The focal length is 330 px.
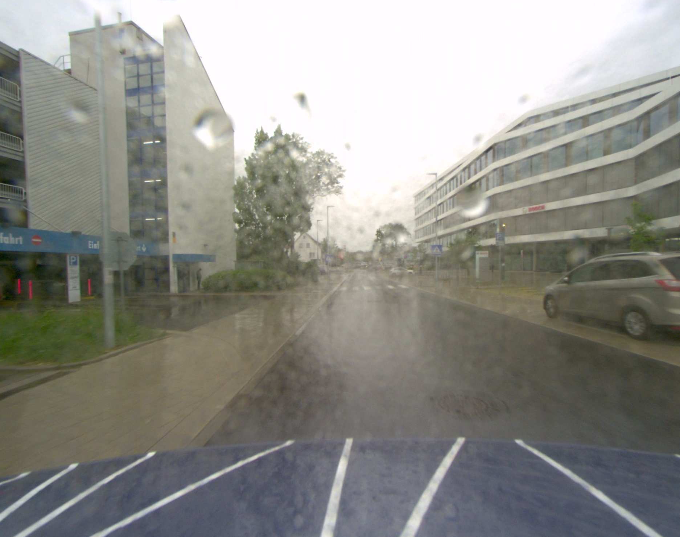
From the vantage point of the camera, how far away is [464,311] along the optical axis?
11378 mm

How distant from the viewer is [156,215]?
24684 millimetres

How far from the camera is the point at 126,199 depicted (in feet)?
82.9

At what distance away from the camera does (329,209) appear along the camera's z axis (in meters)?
32.9

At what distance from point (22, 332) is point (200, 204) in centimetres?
2441

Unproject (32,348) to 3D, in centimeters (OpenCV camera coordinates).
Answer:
(-555, 145, 610)

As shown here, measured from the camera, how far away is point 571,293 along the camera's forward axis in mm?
7938

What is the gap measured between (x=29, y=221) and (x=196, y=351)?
2837 cm

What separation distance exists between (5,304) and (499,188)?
192 feet

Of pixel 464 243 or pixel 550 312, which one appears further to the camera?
pixel 464 243

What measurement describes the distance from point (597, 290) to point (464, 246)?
40.0m

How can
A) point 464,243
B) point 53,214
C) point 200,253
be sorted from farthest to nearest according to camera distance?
point 464,243, point 200,253, point 53,214

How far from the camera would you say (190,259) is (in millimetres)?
24321

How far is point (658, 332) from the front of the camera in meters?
5.70

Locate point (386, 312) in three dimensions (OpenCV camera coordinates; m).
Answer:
(1.68, 1.62, 11.91)

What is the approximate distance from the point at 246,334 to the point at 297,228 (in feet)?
71.2

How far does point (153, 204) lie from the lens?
28509 millimetres

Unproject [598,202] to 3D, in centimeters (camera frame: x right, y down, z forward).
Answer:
(3153, -806, 3943)

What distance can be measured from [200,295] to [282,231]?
9338mm

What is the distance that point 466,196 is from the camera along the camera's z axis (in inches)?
2733

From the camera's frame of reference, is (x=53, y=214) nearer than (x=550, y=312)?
No

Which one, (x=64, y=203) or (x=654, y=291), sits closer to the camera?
(x=654, y=291)

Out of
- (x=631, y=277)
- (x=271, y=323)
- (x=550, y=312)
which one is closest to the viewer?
(x=631, y=277)
